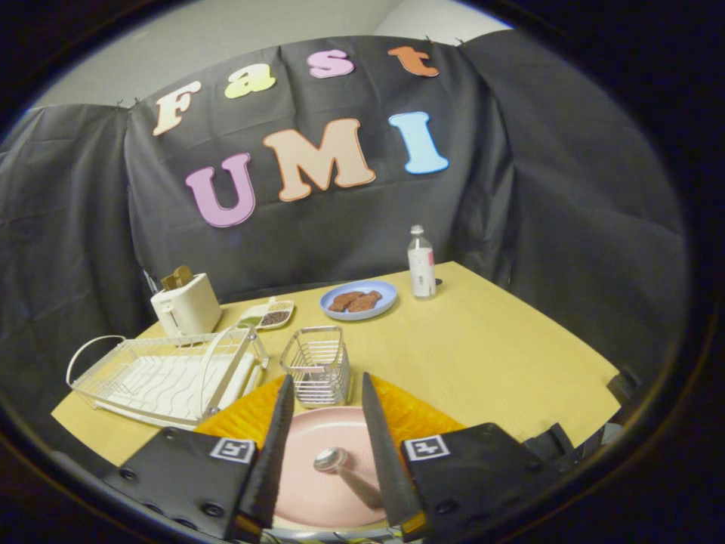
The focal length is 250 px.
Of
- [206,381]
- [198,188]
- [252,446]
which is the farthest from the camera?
[198,188]

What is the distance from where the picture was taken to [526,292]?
35.09 inches

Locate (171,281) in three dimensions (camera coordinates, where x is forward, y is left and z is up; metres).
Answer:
(0.554, 0.544, -0.025)

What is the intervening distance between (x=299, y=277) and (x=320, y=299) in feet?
1.065

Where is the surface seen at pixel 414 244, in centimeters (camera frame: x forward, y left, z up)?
(59.2, -12.9, 7.7)

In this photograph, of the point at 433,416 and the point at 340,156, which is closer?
the point at 433,416

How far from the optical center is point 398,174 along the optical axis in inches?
33.62

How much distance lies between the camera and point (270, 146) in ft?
2.604

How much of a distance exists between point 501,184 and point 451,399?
37.25 inches

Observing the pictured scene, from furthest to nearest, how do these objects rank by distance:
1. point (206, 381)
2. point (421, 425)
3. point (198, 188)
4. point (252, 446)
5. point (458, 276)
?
1. point (198, 188)
2. point (458, 276)
3. point (206, 381)
4. point (421, 425)
5. point (252, 446)

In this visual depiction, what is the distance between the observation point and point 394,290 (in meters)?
0.649

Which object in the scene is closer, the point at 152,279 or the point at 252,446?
the point at 252,446

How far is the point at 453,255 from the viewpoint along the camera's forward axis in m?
0.932

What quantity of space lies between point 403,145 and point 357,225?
1.346 feet

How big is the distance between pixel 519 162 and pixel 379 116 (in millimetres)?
603

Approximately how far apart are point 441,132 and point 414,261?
2.221 ft

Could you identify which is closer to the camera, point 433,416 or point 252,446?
point 252,446

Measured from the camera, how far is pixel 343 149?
0.822 m

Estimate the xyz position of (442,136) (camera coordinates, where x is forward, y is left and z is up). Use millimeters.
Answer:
(811, -341, 619)

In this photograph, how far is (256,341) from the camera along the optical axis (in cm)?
43.0

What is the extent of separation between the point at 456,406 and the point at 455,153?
3.117 feet

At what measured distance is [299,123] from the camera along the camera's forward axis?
0.775m

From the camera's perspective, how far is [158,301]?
1.548 ft
